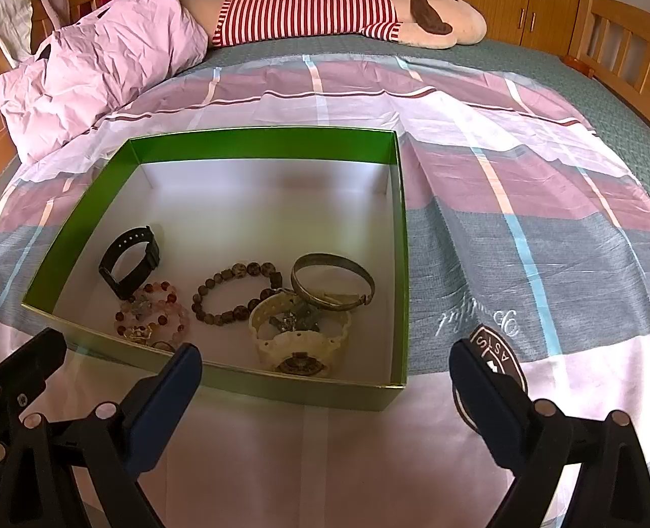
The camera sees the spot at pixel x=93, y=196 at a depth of nine inches.
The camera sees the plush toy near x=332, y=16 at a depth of twenty-six inches.
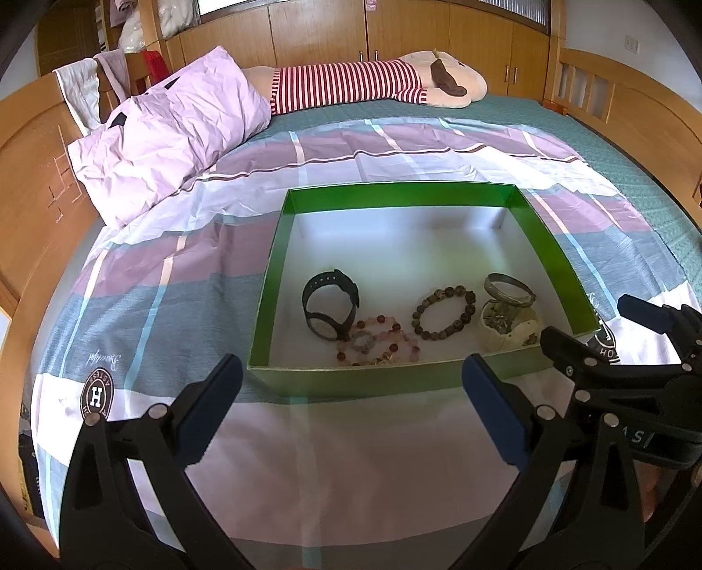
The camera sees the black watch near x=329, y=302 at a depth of ten inches.
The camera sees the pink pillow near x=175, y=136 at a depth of sixteen inches.
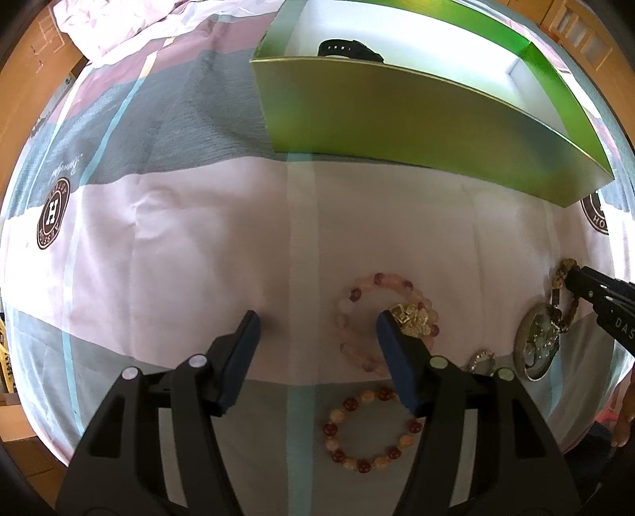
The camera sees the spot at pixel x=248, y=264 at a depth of five inches.
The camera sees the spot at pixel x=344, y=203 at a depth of five inches.
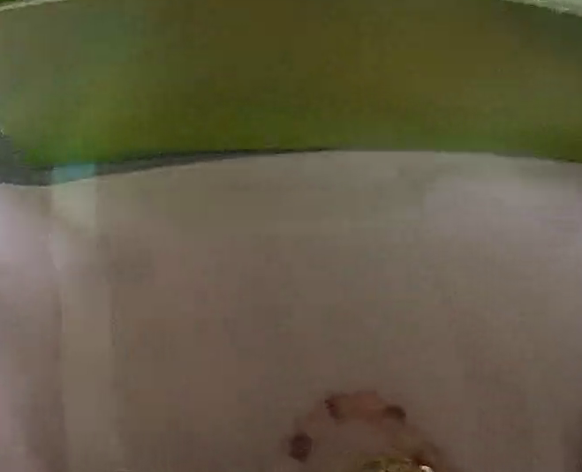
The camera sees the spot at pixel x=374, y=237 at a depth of six inches.
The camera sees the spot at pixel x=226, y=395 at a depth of six inches.
